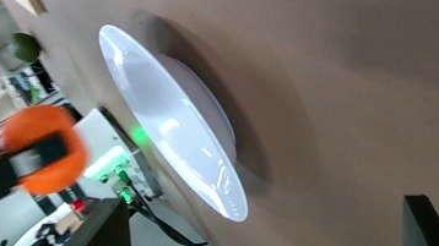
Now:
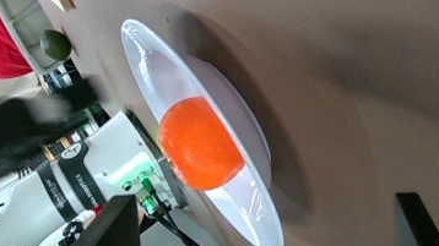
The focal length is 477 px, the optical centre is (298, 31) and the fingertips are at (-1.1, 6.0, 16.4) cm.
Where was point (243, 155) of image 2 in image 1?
[211, 137]
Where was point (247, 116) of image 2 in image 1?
[213, 105]
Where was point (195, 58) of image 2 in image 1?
[167, 56]
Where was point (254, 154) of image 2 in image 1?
[221, 137]
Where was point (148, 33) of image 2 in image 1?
[125, 36]
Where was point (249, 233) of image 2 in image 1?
[217, 204]
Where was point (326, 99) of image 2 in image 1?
[275, 87]
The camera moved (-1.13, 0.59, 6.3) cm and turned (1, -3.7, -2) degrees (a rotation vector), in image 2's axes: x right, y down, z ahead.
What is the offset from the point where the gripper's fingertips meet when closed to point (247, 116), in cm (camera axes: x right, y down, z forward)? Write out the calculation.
In image 1: (213, 105)
Lens distortion: small
With the camera's turn undone = (213, 105) rotated by (-1, 3.7, 2) degrees = (242, 110)
Disparity in y = 110 - 116 = -6 px, too small to triangulate
Depth by eye ≈ 33.6 cm
Right of the camera = (x - centre x) * depth / focal length = (247 - 298) * 33.6 / 477 = -3.6 cm
Down from the camera = (y - centre y) * depth / focal length = (116 - 31) * 33.6 / 477 = 6.0 cm
Offset = (right, down, depth) - fingertips = (-3.6, 6.0, 33.6) - (-1.1, 6.0, 16.4) = (-2.5, 0.0, 17.2) cm
Between the fingers? no
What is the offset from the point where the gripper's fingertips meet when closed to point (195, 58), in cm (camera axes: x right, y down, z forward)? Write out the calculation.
In image 1: (167, 56)
Lens distortion: small
With the camera's turn undone = (167, 56) rotated by (-1, 3.7, 2) degrees = (199, 60)
Disparity in x = 199 - 195 = 4 px, too small to triangulate
Depth by eye ≈ 36.8 cm
Right of the camera = (x - centre x) * depth / focal length = (195 - 298) * 36.8 / 477 = -7.9 cm
Down from the camera = (y - centre y) * depth / focal length = (58 - 31) * 36.8 / 477 = 2.1 cm
Offset = (right, down, depth) - fingertips = (-7.9, 2.1, 36.8) - (-1.1, 6.0, 16.4) = (-6.8, -3.9, 20.4) cm
Between the fingers? no
